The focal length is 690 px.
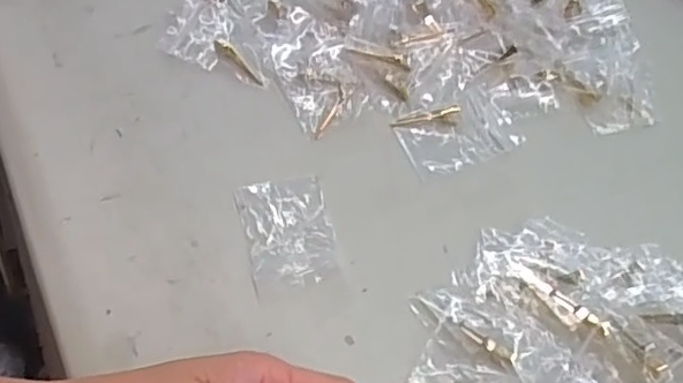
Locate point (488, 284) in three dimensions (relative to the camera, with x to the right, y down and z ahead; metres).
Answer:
(0.080, 0.051, 0.376)

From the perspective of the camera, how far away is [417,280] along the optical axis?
382 mm

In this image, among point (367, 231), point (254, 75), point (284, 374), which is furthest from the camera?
point (254, 75)

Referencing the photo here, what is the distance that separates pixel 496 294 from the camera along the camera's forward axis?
14.66 inches

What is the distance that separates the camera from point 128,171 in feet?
1.316

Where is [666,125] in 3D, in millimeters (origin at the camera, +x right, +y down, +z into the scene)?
(216, -44, 456)

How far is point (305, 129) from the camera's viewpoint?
42.9 cm

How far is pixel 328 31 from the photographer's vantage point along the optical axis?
45.8cm

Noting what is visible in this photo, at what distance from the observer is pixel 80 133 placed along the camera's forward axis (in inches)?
16.21

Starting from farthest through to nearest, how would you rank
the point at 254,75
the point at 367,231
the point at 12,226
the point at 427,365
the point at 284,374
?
the point at 12,226, the point at 254,75, the point at 367,231, the point at 427,365, the point at 284,374

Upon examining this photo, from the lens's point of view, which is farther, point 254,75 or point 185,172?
point 254,75

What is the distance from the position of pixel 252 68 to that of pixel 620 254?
0.253m

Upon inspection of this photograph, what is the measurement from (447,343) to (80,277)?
196 mm

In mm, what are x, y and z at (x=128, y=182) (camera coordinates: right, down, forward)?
(-123, -5, 396)

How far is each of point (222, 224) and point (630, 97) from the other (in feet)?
0.919

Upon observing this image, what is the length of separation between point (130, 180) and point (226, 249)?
0.072 metres

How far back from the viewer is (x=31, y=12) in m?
0.459

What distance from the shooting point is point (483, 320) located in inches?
14.32

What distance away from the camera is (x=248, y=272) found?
0.373 meters

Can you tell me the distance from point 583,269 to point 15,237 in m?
0.566

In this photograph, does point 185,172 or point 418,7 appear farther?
point 418,7

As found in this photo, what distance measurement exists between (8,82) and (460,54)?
0.291 m
